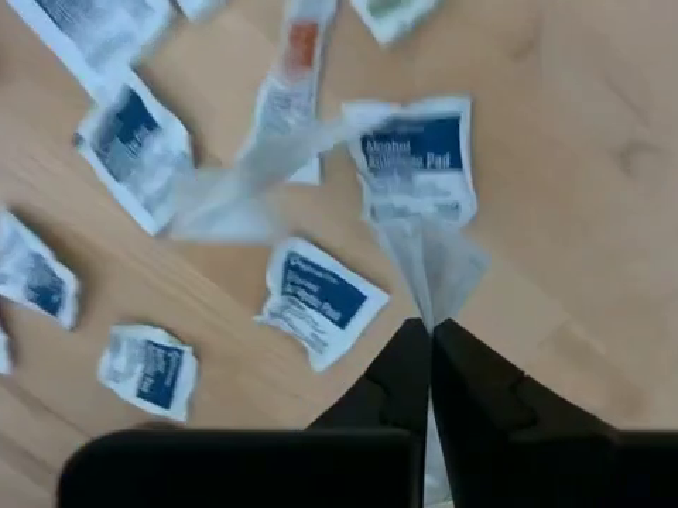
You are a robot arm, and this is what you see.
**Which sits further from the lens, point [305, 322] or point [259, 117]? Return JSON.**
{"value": "point [305, 322]"}

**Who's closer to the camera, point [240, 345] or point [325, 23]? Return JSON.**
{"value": "point [325, 23]"}

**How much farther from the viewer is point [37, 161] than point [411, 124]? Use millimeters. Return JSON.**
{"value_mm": 48}

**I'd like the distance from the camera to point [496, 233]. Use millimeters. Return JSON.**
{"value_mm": 156}

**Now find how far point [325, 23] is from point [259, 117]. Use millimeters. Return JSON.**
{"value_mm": 39}

